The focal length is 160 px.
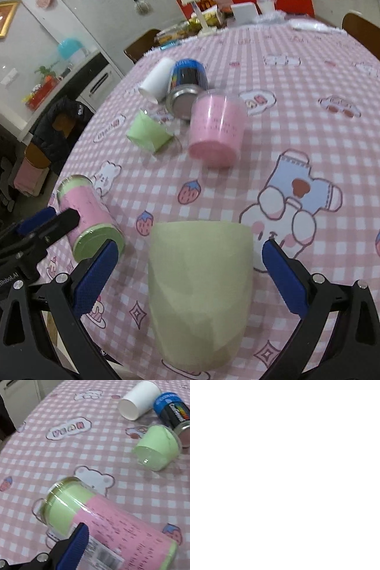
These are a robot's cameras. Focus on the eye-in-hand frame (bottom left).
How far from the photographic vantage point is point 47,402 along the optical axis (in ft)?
1.368

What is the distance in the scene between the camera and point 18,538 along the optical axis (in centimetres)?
20.3

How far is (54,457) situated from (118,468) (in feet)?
0.376

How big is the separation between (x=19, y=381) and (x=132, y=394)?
1204 mm

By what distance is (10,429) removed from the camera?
0.897 metres

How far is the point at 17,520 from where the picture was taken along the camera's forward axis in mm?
220

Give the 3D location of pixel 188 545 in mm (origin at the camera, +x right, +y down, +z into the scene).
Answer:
(112, 90, 167)

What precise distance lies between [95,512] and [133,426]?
0.753ft

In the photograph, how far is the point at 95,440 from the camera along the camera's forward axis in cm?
29.9

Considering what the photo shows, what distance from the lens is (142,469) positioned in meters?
0.246

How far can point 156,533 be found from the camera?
0.128 metres

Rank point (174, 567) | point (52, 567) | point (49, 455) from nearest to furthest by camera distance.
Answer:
point (52, 567), point (174, 567), point (49, 455)

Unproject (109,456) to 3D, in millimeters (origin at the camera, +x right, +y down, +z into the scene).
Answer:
(24, -32, 271)

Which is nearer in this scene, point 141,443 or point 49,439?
point 141,443

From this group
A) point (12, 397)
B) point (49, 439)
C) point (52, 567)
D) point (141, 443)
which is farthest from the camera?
point (12, 397)

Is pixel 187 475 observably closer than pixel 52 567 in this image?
No

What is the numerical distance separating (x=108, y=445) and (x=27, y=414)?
1291mm

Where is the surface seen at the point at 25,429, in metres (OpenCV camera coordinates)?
(-0.171, -0.103, 0.350)

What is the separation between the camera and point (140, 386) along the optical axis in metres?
0.306

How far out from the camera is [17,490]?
25.3 centimetres

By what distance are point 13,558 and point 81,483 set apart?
14.8cm

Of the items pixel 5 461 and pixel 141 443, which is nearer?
pixel 141 443

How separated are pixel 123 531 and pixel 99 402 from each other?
0.347m
